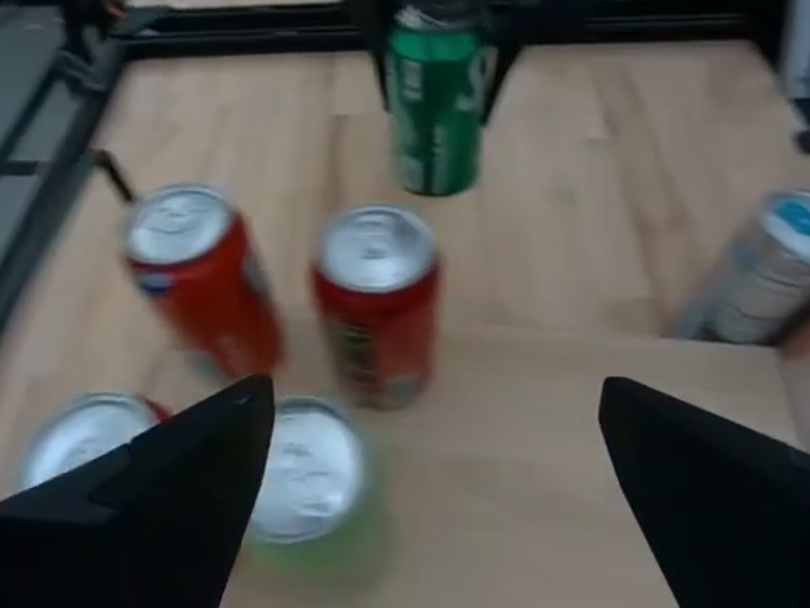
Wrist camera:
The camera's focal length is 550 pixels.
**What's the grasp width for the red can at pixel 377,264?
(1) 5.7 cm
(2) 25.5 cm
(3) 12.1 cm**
(1)

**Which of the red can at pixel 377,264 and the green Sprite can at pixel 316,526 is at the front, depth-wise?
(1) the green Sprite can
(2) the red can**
(1)

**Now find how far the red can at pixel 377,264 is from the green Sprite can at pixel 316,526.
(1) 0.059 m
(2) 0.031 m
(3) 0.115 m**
(3)

